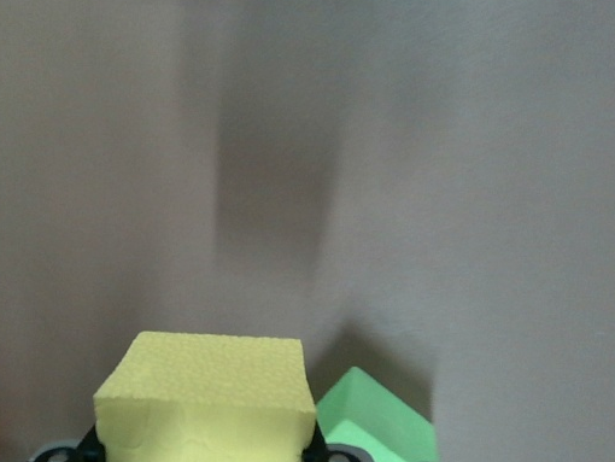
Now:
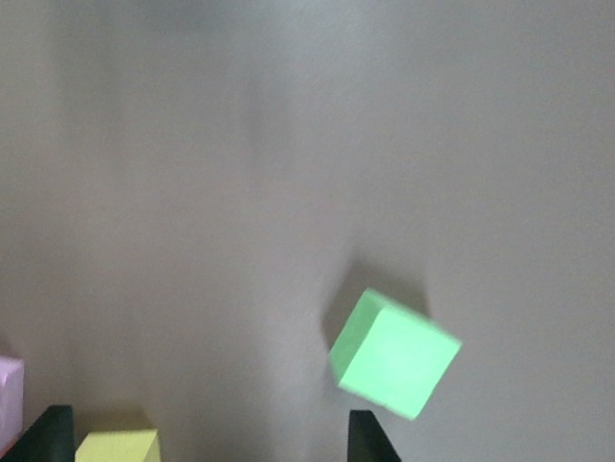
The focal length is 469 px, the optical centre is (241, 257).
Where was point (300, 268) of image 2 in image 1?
[279, 324]
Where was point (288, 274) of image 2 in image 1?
[264, 327]
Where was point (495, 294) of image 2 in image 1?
[525, 418]
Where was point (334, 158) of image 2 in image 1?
[343, 201]
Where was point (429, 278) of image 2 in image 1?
[440, 375]
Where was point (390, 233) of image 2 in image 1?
[398, 309]
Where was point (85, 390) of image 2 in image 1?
[40, 389]
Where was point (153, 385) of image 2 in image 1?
hidden
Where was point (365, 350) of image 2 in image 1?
hidden
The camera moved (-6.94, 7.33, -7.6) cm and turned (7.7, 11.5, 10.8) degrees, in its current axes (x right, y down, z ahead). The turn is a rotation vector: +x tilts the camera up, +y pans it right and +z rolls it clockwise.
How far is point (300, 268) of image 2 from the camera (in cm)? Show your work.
Match in image 1: (279, 324)
Lens distortion: small
Corrected for the turn = (279, 324) rotated by (-7.7, -11.5, -10.8) degrees = (203, 390)
Disparity in y = 390 − 268 = 122 px
Pixels from centre = 390 − 257 = 133 px
Depth = (focal length × move down − pixels from centre × move ahead) / disparity = (469 × 7.33 − 133 × (-7.6)) / 122 = (3437.77 − (-1010.8)) / 122 = 4448.57 / 122 = 36.5 cm
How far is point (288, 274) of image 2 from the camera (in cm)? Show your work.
Match in image 1: (264, 327)
Lens distortion: small
Corrected for the turn = (264, 327) rotated by (-7.7, -11.5, -10.8) degrees = (188, 397)
Disparity in y = 397 − 274 = 123 px
Pixels from centre = 397 − 257 = 140 px
Depth = (focal length × move down − pixels from centre × move ahead) / disparity = (469 × 7.33 − 140 × (-7.6)) / 123 = (3437.77 − (-1064)) / 123 = 4501.77 / 123 = 36.6 cm
